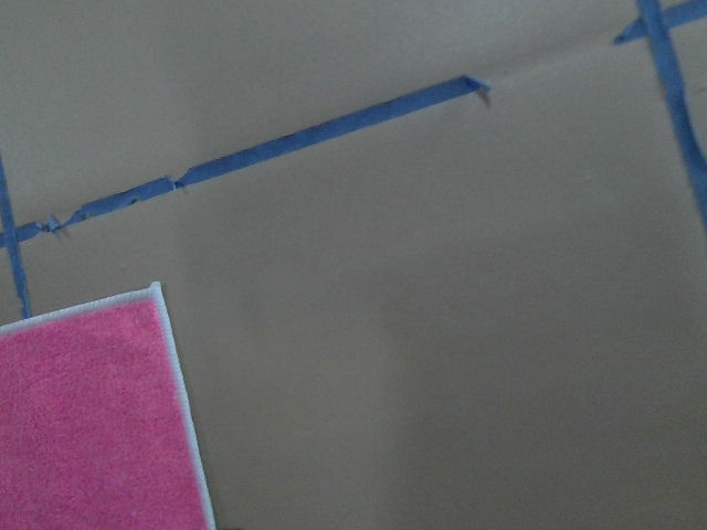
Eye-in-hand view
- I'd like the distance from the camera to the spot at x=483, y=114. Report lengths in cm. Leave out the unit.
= 27
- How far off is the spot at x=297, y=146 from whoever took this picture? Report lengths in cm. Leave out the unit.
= 29
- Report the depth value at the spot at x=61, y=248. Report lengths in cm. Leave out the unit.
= 33
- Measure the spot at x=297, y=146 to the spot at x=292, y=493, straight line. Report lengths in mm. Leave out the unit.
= 198
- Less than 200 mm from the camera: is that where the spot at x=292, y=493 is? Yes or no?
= No.
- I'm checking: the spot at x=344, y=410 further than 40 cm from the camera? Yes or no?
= No.
